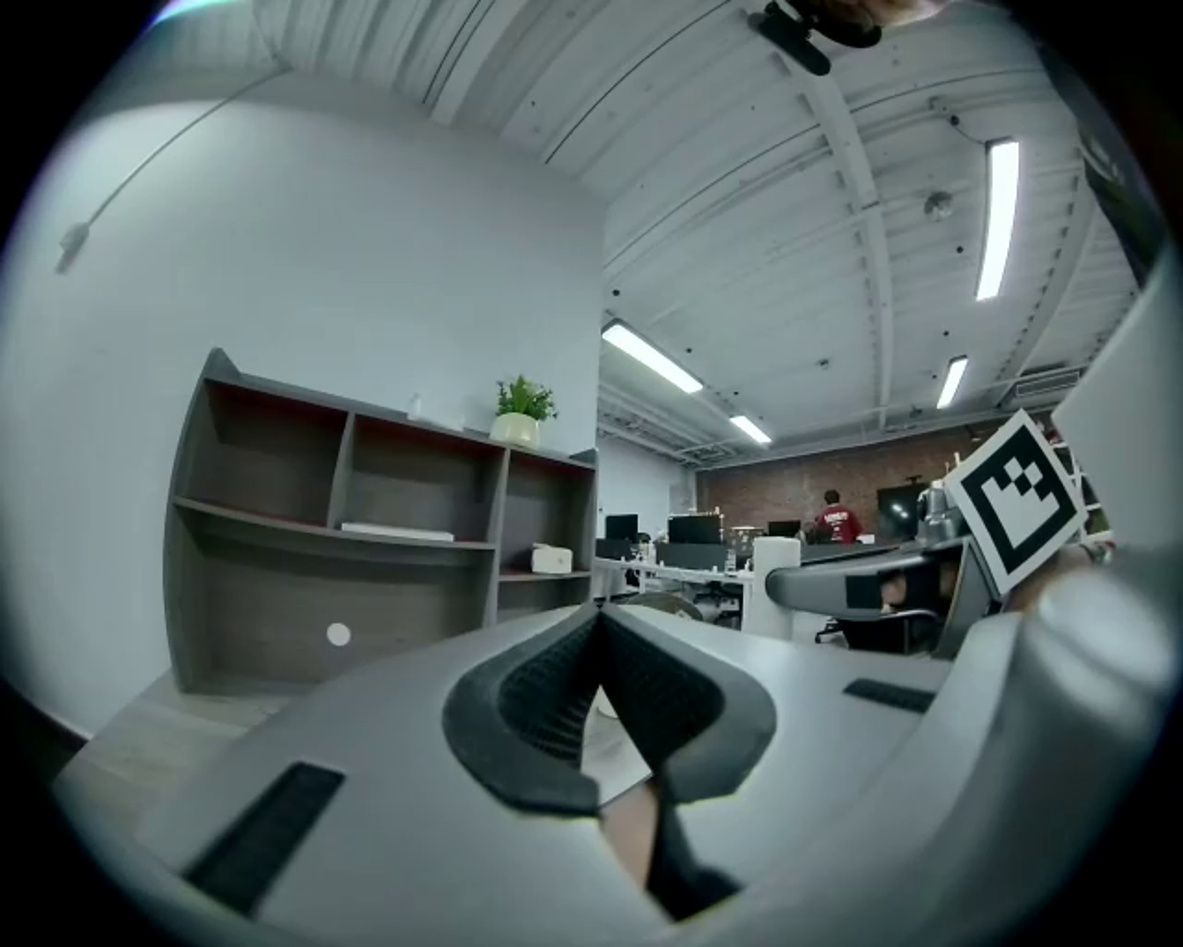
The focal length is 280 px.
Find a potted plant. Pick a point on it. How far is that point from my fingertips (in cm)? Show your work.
Where the fingertips would meet: at (609, 599), depth ≈ 11.0 cm
Potted plant: at (524, 402), depth ≈ 60.4 cm
Ahead = object depth - fingertip depth = 60.4 - 11.0 = 49.4 cm
Right of the fingertips ≈ -15.6 cm
Down from the fingertips ≈ -20.7 cm
Total distance = √(ahead² + right² + down²) = √(49.4² + (-15.6)² + (-20.7)²) = 55.8 cm
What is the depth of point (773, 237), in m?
1.259
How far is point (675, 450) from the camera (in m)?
4.742
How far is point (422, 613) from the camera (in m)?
0.511
